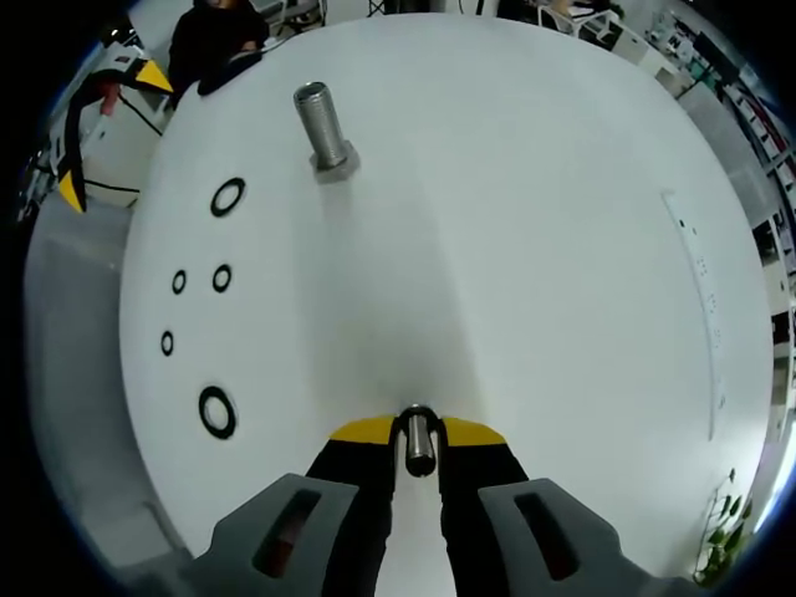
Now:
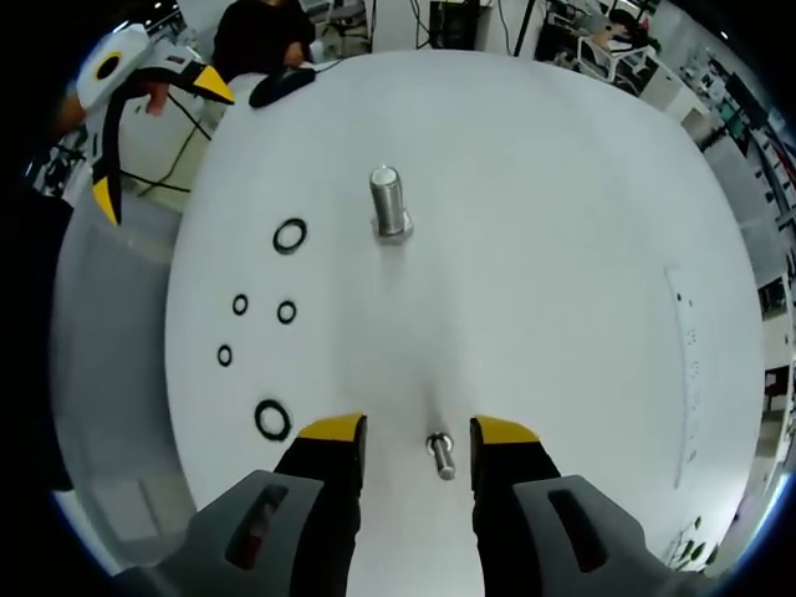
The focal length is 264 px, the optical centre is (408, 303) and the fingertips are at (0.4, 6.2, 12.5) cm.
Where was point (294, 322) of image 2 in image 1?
[230, 287]
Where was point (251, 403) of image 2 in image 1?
[195, 394]
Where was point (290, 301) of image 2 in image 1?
[225, 265]
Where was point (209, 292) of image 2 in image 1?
[152, 277]
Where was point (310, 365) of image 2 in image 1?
[248, 335]
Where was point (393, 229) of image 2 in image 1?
[334, 159]
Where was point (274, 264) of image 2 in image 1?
[211, 230]
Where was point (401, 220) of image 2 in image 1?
[342, 147]
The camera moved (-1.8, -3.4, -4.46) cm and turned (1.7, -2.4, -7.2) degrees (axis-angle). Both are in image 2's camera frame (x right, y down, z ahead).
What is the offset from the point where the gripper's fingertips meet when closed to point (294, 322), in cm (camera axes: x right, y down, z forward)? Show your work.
Same point in image 1: (230, 287)
Lens distortion: too large to triangulate
Estimated depth: about 19.2 cm
Right of the camera: about -8.8 cm
Down from the camera: about 1.4 cm
Offset = (right, down, depth) - fingertips = (-8.8, 1.4, 19.2) - (0.4, 6.2, 12.5) = (-9.2, -4.8, 6.7) cm
Between the fingers? no
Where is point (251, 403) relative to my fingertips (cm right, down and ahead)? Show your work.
Same point in image 1: (195, 394)
Lens distortion: too large to triangulate
Estimated depth: about 17.7 cm
Right of the camera: about -12.7 cm
Down from the camera: about 8.1 cm
Offset = (right, down, depth) - fingertips = (-12.7, 8.1, 17.7) - (0.4, 6.2, 12.5) = (-13.1, 1.9, 5.2) cm
Between the fingers? no
